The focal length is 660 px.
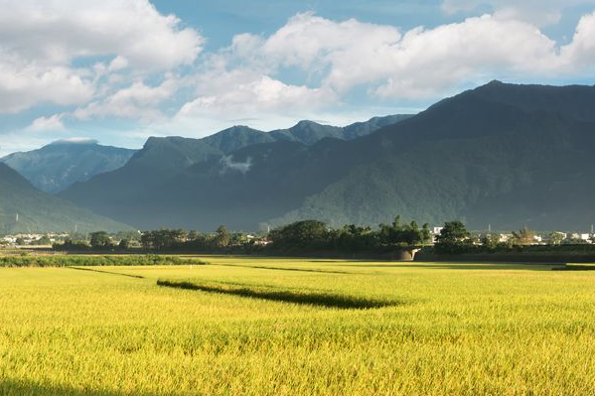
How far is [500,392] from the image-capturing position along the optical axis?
780 centimetres

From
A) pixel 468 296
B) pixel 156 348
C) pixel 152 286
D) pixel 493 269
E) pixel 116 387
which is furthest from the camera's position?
pixel 493 269

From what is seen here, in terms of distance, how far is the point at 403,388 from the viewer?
25.6 feet

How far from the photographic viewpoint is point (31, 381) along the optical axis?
8010mm

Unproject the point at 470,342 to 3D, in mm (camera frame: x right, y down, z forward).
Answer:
(3252, 2731, 12369)

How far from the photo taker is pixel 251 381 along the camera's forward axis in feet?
26.8

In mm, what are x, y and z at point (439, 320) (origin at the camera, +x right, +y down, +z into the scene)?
(3320, 2858, 15384)

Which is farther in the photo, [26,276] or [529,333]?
[26,276]

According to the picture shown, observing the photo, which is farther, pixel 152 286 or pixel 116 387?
pixel 152 286

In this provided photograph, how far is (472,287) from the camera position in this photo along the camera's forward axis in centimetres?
3250

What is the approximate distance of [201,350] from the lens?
1176 centimetres

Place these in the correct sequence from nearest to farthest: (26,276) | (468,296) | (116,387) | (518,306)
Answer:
1. (116,387)
2. (518,306)
3. (468,296)
4. (26,276)

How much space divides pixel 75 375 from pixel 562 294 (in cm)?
2098

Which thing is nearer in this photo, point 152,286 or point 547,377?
point 547,377

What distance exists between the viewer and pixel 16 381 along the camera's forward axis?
7.93 m

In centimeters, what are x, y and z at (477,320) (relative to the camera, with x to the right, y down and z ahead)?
(418, 284, 1528)

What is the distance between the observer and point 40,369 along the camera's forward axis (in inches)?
356

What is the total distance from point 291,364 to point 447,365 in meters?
2.23

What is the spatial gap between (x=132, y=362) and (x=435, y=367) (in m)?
4.31

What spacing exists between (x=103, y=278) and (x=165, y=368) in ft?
146

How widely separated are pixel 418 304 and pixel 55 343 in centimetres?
1246

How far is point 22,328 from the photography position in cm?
1634

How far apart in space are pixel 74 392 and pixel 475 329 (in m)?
9.01
